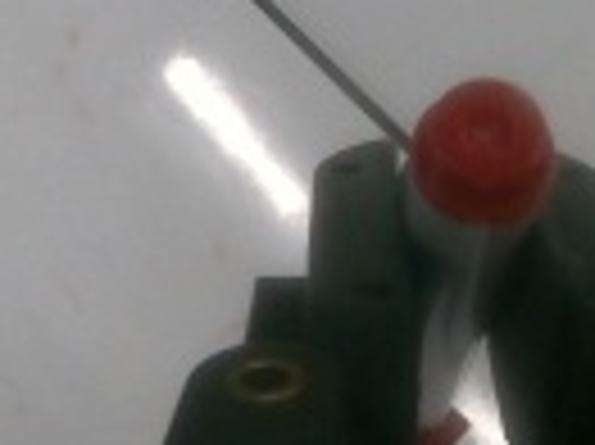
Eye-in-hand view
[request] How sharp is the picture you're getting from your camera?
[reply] Blurry and low in detail.
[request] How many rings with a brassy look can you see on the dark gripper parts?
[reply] I can see one brassy ring.
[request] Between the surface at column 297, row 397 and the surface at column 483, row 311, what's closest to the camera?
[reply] The surface at column 297, row 397 is in front.
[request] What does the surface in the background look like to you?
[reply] A pale grey, shiny surface.
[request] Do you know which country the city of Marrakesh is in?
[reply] Marrakesh is in Morocco.
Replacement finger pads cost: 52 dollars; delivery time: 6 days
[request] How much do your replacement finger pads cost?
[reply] 52 dollars.
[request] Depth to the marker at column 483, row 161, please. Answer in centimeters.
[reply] That's 8 cm.
